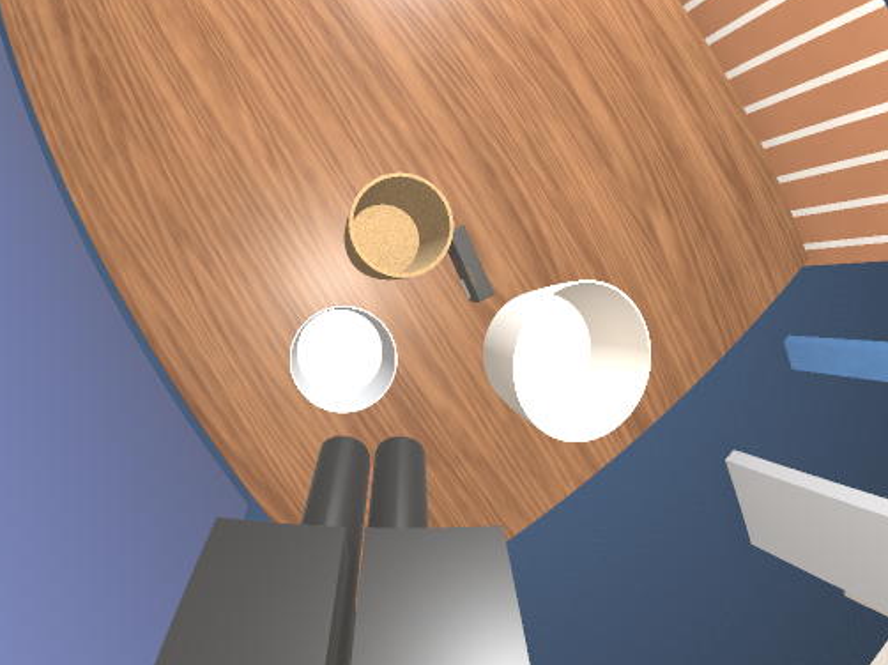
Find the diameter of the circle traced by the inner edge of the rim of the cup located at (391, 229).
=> About 72 millimeters
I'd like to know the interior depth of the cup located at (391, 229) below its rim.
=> About 98 millimeters
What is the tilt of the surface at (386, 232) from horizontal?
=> About 0 deg
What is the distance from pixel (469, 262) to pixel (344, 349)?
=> About 139 millimeters
